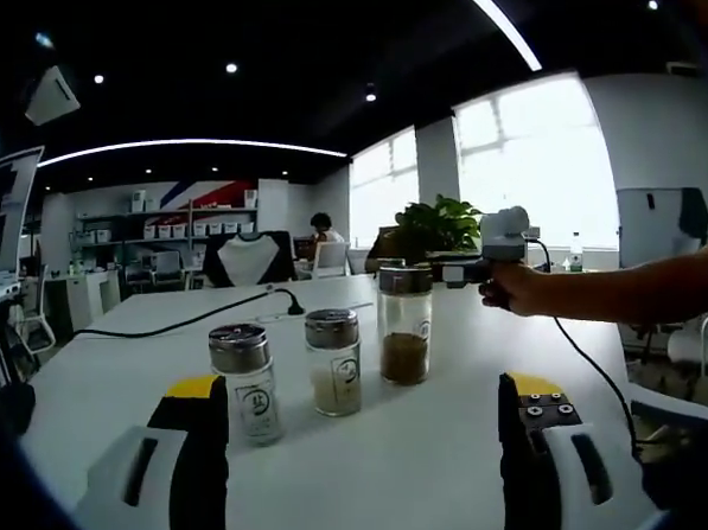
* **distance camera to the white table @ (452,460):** 12 centimeters
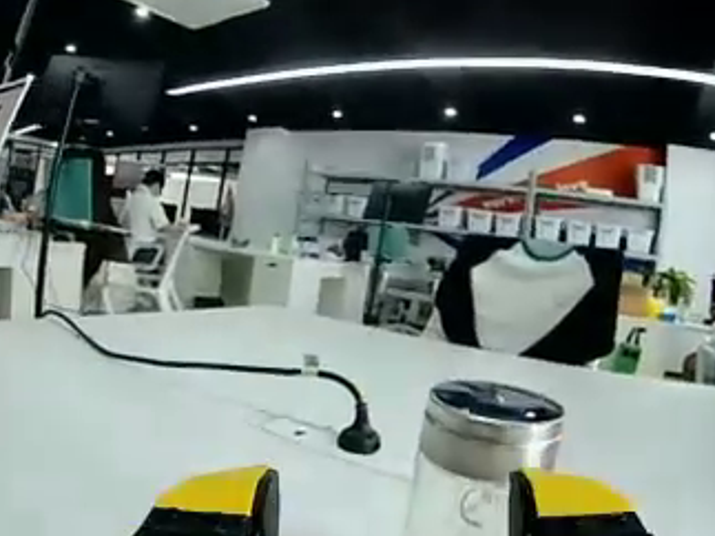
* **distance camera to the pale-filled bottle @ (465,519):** 15 centimeters
